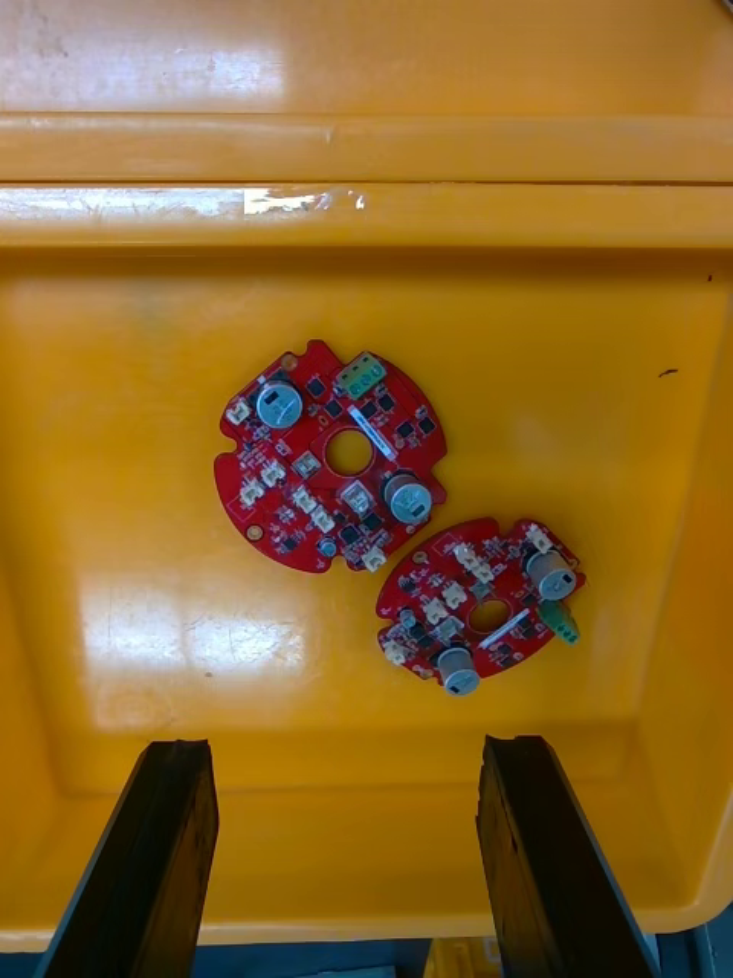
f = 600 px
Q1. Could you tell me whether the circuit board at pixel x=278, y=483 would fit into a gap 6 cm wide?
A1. no

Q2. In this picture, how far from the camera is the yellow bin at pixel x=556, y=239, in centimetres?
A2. 15.9 cm

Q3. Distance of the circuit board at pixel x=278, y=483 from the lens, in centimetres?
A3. 23.7 cm

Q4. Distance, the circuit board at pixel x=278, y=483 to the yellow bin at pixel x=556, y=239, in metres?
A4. 0.132 m

